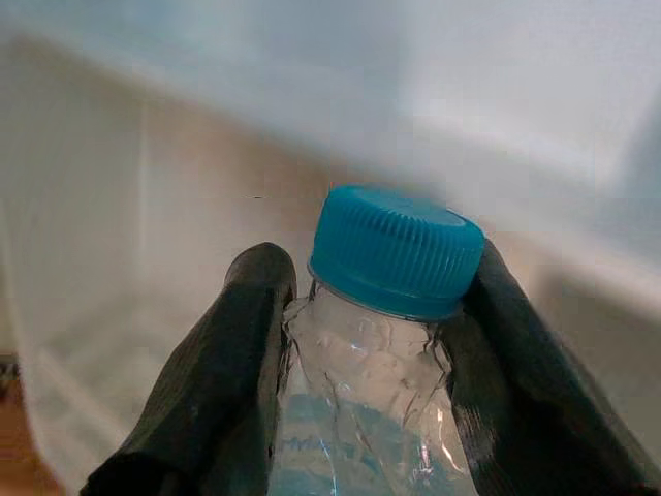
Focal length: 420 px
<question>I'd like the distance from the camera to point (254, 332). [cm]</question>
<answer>Around 6.7 cm.</answer>
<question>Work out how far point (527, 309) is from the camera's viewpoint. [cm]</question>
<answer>Around 7.0 cm.</answer>
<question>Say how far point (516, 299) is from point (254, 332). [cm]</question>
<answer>Around 4.5 cm.</answer>
